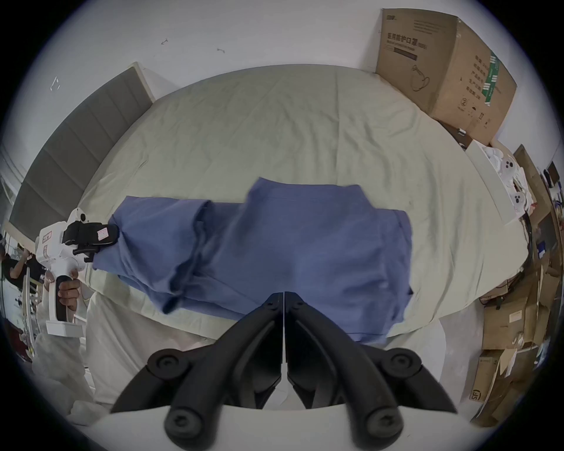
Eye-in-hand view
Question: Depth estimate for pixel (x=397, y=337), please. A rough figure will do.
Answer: 15 cm

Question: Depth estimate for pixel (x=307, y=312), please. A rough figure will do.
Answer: 8 cm

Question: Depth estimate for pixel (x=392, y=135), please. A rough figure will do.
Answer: 29 cm

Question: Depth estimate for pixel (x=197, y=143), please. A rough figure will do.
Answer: 32 cm

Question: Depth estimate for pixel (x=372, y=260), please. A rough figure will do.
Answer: 18 cm

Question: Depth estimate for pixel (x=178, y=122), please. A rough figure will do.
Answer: 40 cm

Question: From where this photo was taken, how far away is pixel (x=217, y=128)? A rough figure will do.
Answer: 34 cm

